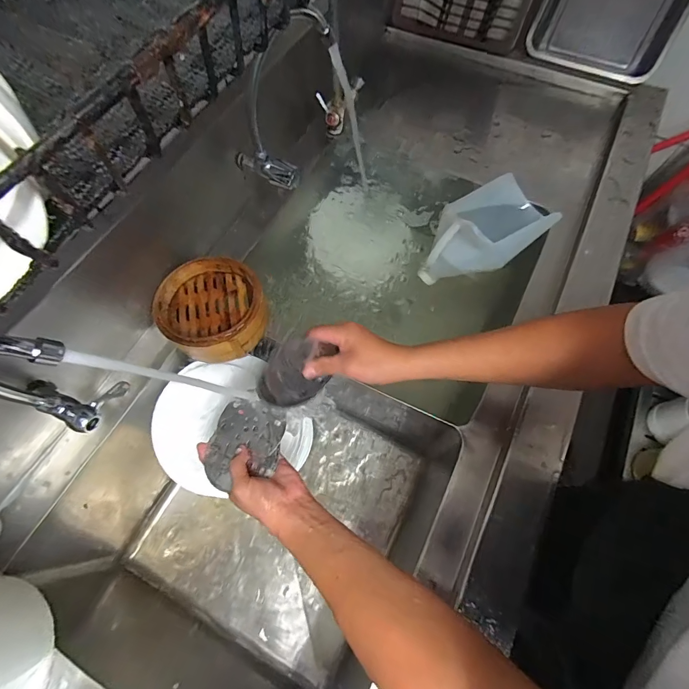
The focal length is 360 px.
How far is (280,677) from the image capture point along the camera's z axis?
0.660m

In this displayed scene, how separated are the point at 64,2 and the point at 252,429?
1.422 ft

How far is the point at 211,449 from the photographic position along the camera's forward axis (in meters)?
0.505

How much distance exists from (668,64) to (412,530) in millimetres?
1419

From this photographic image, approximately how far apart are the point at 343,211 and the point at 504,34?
2.056 feet

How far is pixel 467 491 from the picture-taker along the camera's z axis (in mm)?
750

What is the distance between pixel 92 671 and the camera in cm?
44.7

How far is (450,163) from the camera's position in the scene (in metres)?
0.758

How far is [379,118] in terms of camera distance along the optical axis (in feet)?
2.629

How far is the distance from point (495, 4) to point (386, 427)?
1.060 m

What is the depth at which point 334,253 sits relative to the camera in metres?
0.677

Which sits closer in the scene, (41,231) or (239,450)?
(41,231)

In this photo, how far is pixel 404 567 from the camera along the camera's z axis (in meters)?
0.730

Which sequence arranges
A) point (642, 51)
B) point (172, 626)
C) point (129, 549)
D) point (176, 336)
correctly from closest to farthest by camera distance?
1. point (176, 336)
2. point (172, 626)
3. point (129, 549)
4. point (642, 51)

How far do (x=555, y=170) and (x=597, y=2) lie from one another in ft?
1.958

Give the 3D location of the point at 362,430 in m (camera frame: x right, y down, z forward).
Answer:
(0.041, 0.199, 0.834)

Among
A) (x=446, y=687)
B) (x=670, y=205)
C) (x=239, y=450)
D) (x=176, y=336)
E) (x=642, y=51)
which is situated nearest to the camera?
(x=446, y=687)

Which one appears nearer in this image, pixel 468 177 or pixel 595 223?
pixel 595 223

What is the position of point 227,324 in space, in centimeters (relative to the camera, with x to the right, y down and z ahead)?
(-18.7, -3.2, 58.1)

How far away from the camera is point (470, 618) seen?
17.01 inches

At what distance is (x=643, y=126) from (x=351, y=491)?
3.323 feet

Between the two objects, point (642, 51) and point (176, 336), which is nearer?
point (176, 336)

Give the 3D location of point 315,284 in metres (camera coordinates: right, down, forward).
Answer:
(-0.051, -0.106, 0.647)
